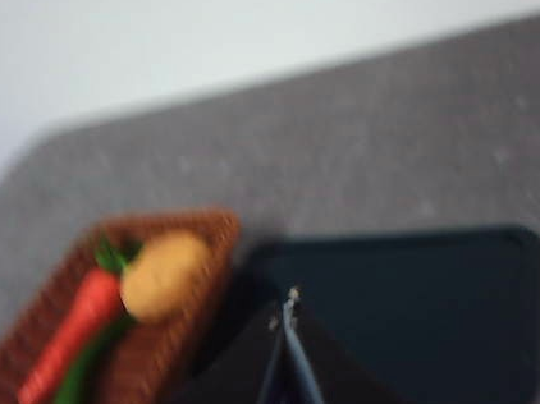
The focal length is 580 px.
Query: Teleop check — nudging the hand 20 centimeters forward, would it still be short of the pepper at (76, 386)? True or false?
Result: true
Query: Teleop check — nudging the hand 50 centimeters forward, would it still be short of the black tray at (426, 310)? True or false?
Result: false
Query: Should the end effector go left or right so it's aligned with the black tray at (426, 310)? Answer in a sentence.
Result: Compared with the jaws, the black tray at (426, 310) is off to the right.
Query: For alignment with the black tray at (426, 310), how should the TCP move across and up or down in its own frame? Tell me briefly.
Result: Shift 4.2 inches right and 6.3 inches down.
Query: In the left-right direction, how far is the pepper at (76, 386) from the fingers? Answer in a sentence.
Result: The off-center distance of the pepper at (76, 386) from the gripper centerline is 6.6 inches left.
